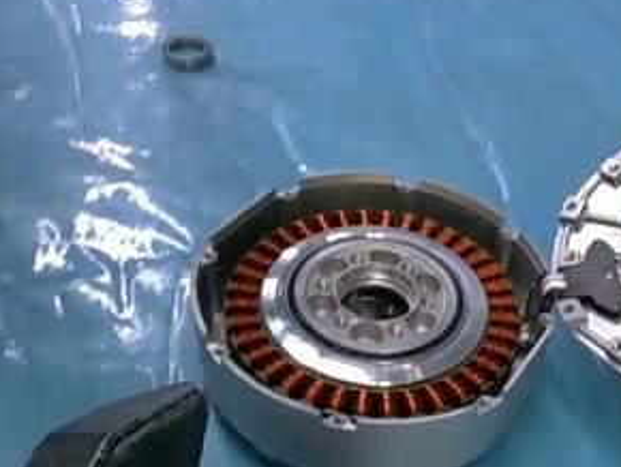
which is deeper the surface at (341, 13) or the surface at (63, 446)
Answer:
The surface at (341, 13).
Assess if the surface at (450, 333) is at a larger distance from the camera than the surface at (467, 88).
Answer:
No.
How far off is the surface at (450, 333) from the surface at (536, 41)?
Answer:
22.3 centimetres.
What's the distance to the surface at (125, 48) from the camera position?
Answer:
37.1 centimetres.
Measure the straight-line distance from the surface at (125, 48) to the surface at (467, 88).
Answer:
14.2 centimetres.
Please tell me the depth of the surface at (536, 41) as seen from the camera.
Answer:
38.9 centimetres.
